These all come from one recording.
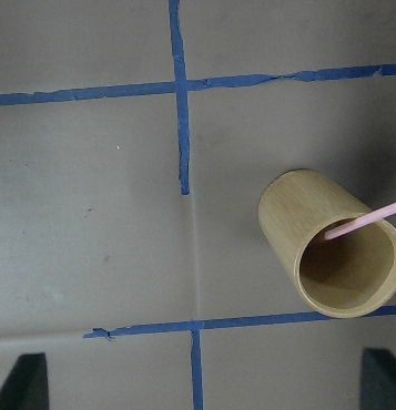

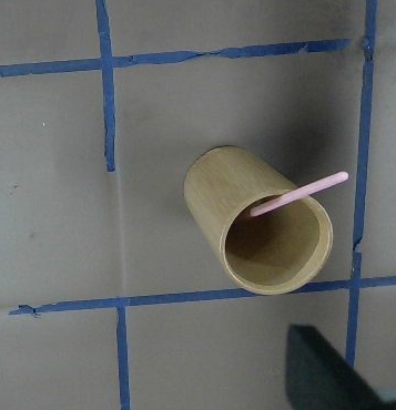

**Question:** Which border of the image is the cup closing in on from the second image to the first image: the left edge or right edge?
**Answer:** right edge

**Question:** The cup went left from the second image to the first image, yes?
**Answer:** no

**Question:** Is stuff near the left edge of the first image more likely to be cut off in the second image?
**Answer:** yes

